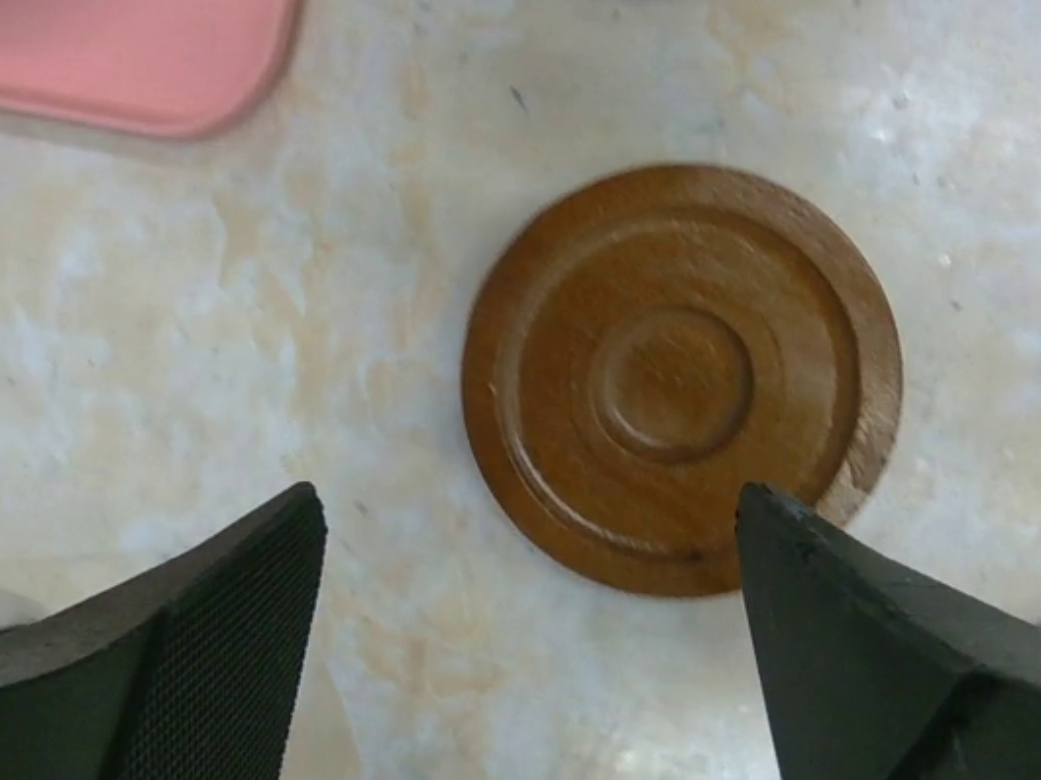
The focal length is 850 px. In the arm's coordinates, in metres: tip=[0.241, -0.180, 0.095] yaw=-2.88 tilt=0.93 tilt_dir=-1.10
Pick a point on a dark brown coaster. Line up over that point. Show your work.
Dark brown coaster: pixel (684, 352)
Where the gripper would land: (601, 482)
Gap right in the picture ~ 0.021 m
Gap up in the picture ~ 0.034 m
Picture right, in the arm's axes = (cos(yaw), sin(yaw)) = (cos(-2.88), sin(-2.88)) = (-0.966, -0.259)
Picture up, in the arm's axes = (-sin(yaw), cos(yaw)) = (0.259, -0.966)
Move = gap right * picture right + gap up * picture up = 0.021 * (-0.966, -0.259) + 0.034 * (0.259, -0.966) = (-0.011, -0.038) m
Target = tip + move = (0.241, -0.180) + (-0.011, -0.038) = (0.230, -0.218) m
Length of the move = sqrt((-0.011)**2 + (-0.038)**2) = 0.040 m
Lined up already (within 0.02 m)? 0.040 >= 0.02, so no
